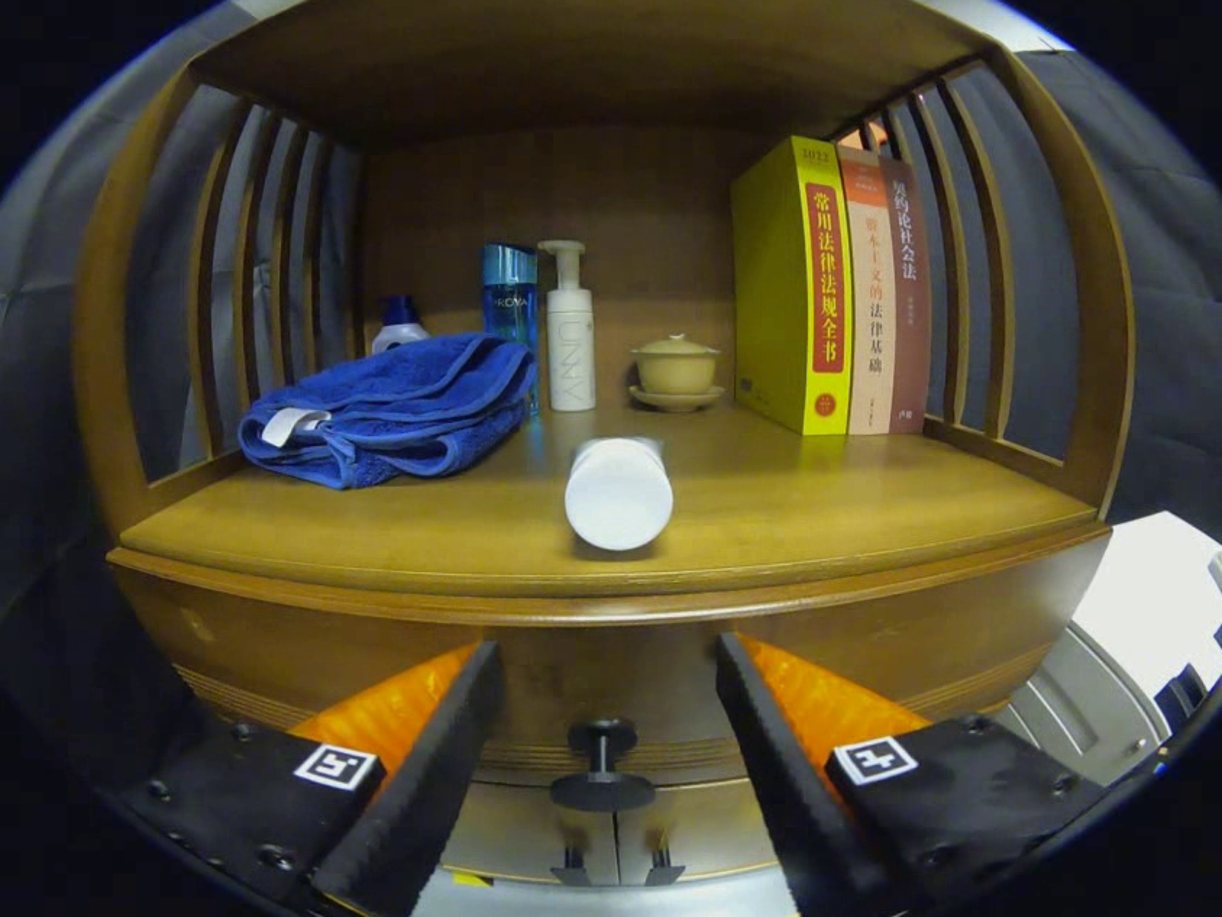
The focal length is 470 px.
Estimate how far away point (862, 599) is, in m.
0.141
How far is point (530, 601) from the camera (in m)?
0.148
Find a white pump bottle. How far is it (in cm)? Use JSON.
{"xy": [569, 329], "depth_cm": 42.8}
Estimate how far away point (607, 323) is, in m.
0.467
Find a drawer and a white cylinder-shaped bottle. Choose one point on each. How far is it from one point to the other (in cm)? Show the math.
Drawer: pixel (616, 677), depth ≈ 14.4 cm
White cylinder-shaped bottle: pixel (617, 493), depth ≈ 16.1 cm
Offset across the image ≈ 7.0 cm
Depth offset = 16.1 - 14.4 = 1.7 cm
Distance = √(offset across the image² + depth offset²) = √(7.0² + 1.7²) = 7.2 cm
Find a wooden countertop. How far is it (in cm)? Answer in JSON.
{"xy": [830, 504], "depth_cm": 20.3}
